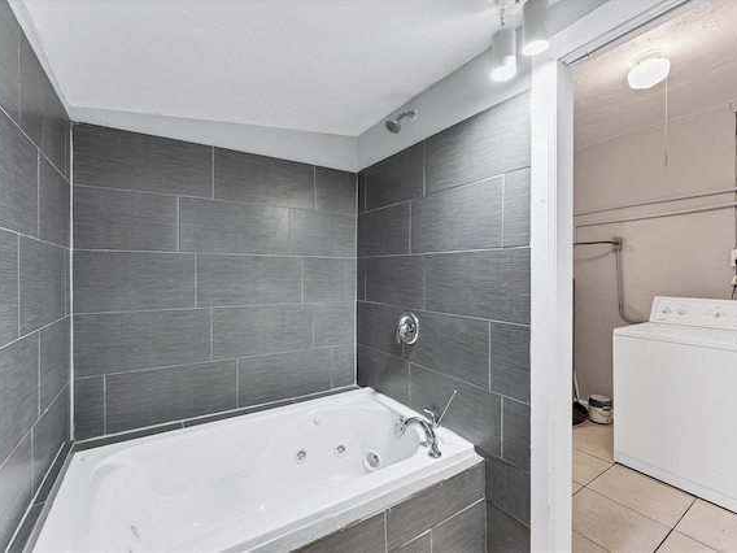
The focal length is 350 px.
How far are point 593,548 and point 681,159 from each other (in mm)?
2599

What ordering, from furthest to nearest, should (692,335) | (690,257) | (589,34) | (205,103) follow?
(690,257)
(692,335)
(205,103)
(589,34)

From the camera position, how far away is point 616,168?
2842 millimetres

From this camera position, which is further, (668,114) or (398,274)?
(668,114)

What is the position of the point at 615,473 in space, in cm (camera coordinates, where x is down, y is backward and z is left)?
(126, -217, -159)

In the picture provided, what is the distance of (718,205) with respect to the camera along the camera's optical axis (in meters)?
2.24

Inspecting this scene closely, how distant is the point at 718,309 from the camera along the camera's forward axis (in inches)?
83.3

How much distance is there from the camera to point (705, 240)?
232 cm

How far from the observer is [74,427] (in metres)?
1.69

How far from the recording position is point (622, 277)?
280cm

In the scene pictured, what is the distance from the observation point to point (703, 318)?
217 centimetres

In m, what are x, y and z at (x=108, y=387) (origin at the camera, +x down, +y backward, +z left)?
(0.55, -1.75, 1.28)

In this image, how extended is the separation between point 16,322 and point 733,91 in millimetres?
3640

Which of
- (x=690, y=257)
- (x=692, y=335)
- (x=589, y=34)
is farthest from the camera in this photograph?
(x=690, y=257)

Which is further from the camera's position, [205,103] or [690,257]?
[690,257]

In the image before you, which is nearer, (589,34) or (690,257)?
(589,34)

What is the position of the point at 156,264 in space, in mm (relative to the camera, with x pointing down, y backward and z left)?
(-64, -1832, 1092)

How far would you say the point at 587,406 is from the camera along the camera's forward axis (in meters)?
2.95

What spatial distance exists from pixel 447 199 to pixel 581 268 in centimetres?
213

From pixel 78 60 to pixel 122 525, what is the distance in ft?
5.72

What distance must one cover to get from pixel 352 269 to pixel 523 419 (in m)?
1.41

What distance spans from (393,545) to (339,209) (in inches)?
71.1

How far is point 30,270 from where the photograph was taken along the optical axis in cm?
117
